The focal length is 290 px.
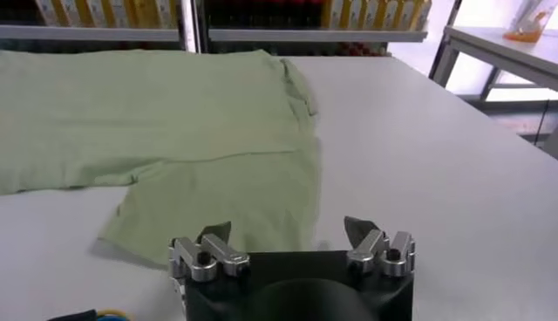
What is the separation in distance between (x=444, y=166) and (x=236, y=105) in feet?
0.935

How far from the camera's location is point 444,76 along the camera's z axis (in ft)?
3.585

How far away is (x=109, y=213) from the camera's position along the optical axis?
251 mm

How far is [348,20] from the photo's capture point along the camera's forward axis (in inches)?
43.55

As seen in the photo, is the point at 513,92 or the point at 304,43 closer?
the point at 304,43

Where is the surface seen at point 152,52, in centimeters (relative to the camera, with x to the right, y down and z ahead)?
(-26.1, -22.3, 57.5)

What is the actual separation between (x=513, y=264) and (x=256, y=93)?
37.7 cm

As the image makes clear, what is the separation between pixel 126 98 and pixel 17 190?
0.654 feet

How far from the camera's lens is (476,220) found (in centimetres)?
27.0

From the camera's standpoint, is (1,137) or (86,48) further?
(86,48)

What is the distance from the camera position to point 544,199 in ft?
0.985

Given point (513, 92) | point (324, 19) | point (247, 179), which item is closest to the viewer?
point (247, 179)

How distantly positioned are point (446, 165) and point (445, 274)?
15.8 cm

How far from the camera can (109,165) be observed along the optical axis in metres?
0.299

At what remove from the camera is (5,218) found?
9.45 inches

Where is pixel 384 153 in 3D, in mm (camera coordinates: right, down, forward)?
(125, -14, 352)

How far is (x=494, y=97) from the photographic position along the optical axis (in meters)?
2.230

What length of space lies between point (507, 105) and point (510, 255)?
2654 millimetres

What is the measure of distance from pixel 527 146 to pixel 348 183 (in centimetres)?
27.8

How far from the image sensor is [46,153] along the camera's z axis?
0.311 metres

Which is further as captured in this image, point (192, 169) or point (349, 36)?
point (349, 36)

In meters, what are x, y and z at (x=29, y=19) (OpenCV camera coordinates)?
(-0.825, -0.470, 0.937)

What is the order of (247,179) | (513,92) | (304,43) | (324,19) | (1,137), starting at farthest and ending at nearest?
1. (513,92)
2. (304,43)
3. (324,19)
4. (1,137)
5. (247,179)
